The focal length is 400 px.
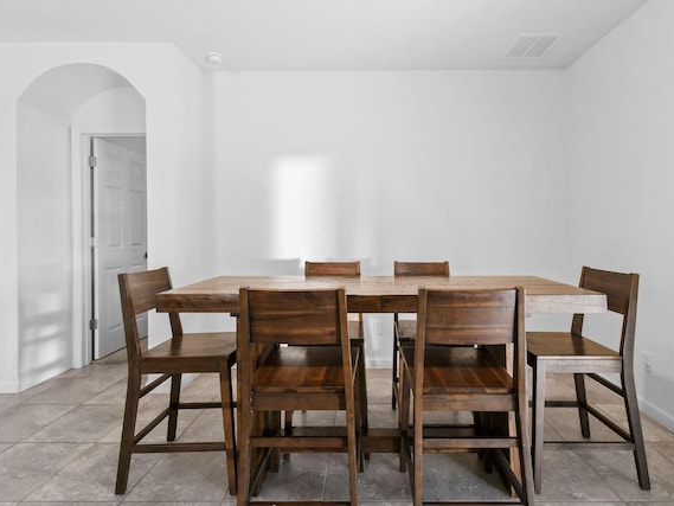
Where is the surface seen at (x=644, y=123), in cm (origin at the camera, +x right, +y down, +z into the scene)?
(194, -81, 255)

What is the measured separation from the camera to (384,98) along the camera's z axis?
3.55 meters

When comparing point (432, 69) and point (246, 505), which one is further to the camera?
point (432, 69)

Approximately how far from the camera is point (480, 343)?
4.70 feet

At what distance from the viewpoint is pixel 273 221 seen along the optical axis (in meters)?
3.57

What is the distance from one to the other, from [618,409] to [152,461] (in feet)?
9.05

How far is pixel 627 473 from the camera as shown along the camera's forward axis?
1869 millimetres

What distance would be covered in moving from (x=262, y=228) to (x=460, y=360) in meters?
2.28

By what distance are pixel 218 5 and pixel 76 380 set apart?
2.95 metres

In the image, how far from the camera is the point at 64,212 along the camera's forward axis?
3401mm

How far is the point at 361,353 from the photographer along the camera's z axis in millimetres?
2024

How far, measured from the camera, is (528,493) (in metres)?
1.47

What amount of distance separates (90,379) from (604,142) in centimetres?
433

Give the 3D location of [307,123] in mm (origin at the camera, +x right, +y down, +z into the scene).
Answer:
(-263, -1142, 3561)

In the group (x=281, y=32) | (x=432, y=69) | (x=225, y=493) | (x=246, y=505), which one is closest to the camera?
(x=246, y=505)

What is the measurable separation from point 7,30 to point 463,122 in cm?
349

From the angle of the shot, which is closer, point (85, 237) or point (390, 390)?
point (390, 390)

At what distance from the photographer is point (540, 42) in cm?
301

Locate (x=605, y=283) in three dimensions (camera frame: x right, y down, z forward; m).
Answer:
(1.28, 0.15, 1.93)

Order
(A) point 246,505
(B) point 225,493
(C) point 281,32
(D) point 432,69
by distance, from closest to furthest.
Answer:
(A) point 246,505, (B) point 225,493, (C) point 281,32, (D) point 432,69

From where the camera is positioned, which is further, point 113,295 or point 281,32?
point 113,295

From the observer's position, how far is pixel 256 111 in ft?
11.7

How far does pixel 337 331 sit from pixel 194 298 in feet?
2.10
